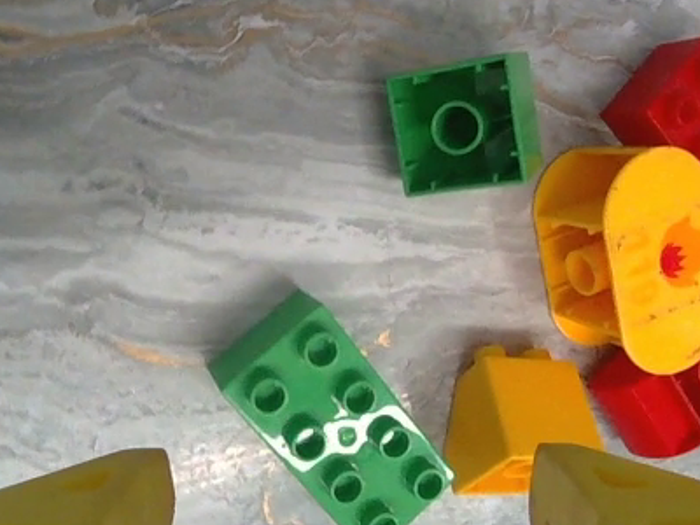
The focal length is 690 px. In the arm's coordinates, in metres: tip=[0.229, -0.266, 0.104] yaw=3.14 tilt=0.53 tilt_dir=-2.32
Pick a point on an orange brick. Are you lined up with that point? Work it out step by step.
Orange brick: pixel (520, 420)
Going straight down, the gripper lands at: (231, 353)
Gap right in the picture ≈ 0.074 m
Gap up in the picture ≈ -0.023 m
Picture right, in the arm's axes = (cos(yaw), sin(yaw)) = (cos(3.14), sin(3.14)) = (-1.000, 0.002)
Picture up, in the arm's axes = (-sin(yaw), cos(yaw)) = (-0.002, -1.000)
Move = gap right × picture right + gap up × picture up = 0.074 × (-1.000, 0.002) + (-0.023) × (-0.002, -1.000) = (-0.074, 0.023) m
Goal = tip + move = (0.229, -0.266) + (-0.074, 0.023) = (0.155, -0.243) m
Length of the move = √((-0.074)² + 0.023²) = 0.077 m
Lined up (within 0.02 m)? 0.077 ≥ 0.02, so no
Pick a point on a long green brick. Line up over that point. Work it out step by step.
Long green brick: pixel (331, 420)
Going straight down, the gripper lands at: (231, 353)
Gap right in the picture ≈ 0.023 m
Gap up in the picture ≈ -0.018 m
Picture right, in the arm's axes = (cos(yaw), sin(yaw)) = (cos(3.14), sin(3.14)) = (-1.000, 0.002)
Picture up, in the arm's axes = (-sin(yaw), cos(yaw)) = (-0.002, -1.000)
Move = gap right × picture right + gap up × picture up = 0.023 × (-1.000, 0.002) + (-0.018) × (-0.002, -1.000) = (-0.023, 0.018) m
Goal = tip + move = (0.229, -0.266) + (-0.023, 0.018) = (0.206, -0.248) m
Length of the move = √((-0.023)² + 0.018²) = 0.029 m
Already lined up (within 0.02 m)? 0.029 ≥ 0.02, so no
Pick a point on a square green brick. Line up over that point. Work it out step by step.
Square green brick: pixel (464, 121)
Going straight down, the gripper lands at: (231, 353)
Gap right in the picture ≈ 0.059 m
Gap up in the picture ≈ 0.055 m
Picture right, in the arm's axes = (cos(yaw), sin(yaw)) = (cos(3.14), sin(3.14)) = (-1.000, 0.002)
Picture up, in the arm's axes = (-sin(yaw), cos(yaw)) = (-0.002, -1.000)
Move = gap right × picture right + gap up × picture up = 0.059 × (-1.000, 0.002) + 0.055 × (-0.002, -1.000) = (-0.059, -0.055) m
Goal = tip + move = (0.229, -0.266) + (-0.059, -0.055) = (0.170, -0.321) m
Length of the move = √((-0.059)² + (-0.055)²) = 0.081 m
Already lined up (within 0.02 m)? 0.081 ≥ 0.02, so no
